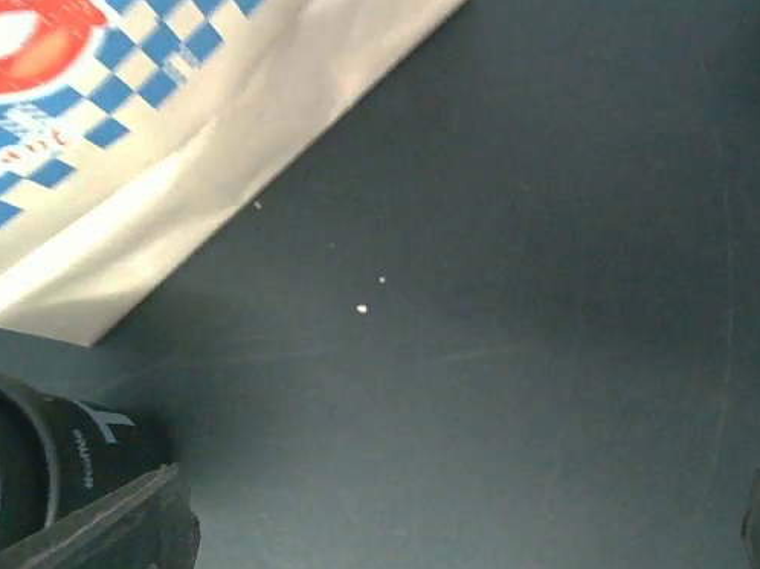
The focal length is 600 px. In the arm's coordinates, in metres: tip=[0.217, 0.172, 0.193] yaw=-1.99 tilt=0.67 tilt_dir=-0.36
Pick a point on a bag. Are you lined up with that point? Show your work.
Bag: pixel (159, 66)
Spot straight below the gripper: (489, 451)
Gap right in the picture ≈ -0.109 m
Gap up in the picture ≈ 0.132 m
Picture right, in the arm's axes = (cos(yaw), sin(yaw)) = (cos(-1.99), sin(-1.99)) = (-0.407, -0.913)
Picture up, in the arm's axes = (-sin(yaw), cos(yaw)) = (0.913, -0.407)
Move = gap right * picture right + gap up * picture up = -0.109 * (-0.407, -0.913) + 0.132 * (0.913, -0.407) = (0.165, 0.046) m
Target = tip + move = (0.217, 0.172) + (0.165, 0.046) = (0.382, 0.218) m
Distance to move = sqrt(0.165^2 + 0.046^2) = 0.171 m
Lined up (within 0.02 m)? 0.171 >= 0.02, so no
